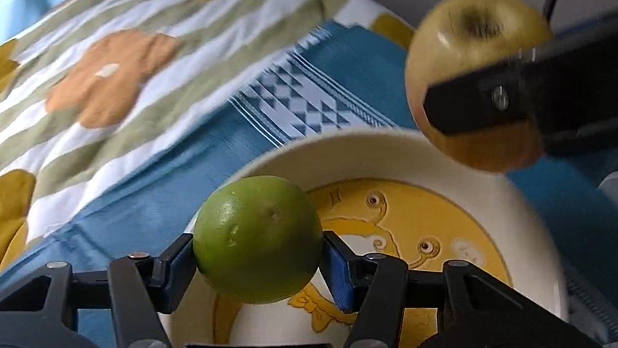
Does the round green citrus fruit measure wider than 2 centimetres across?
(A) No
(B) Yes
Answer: B
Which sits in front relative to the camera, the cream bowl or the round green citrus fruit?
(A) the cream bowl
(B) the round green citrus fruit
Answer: B
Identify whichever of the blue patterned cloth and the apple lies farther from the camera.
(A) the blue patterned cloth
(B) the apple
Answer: A
